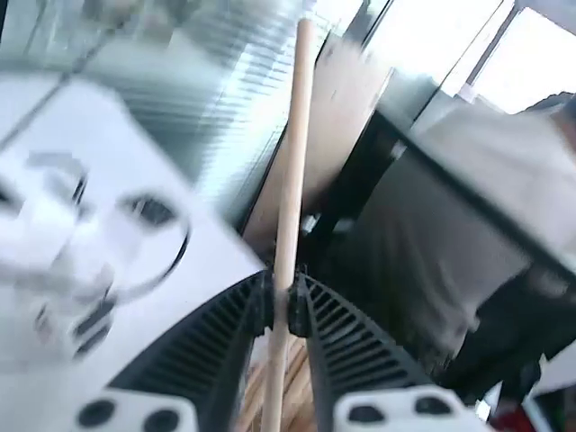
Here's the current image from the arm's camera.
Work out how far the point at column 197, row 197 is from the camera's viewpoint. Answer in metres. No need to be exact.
~0.66m
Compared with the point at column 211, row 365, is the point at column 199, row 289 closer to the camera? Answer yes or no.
No
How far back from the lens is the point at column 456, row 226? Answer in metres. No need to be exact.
~0.73m
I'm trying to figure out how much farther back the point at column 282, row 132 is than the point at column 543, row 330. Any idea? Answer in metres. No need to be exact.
~0.62m
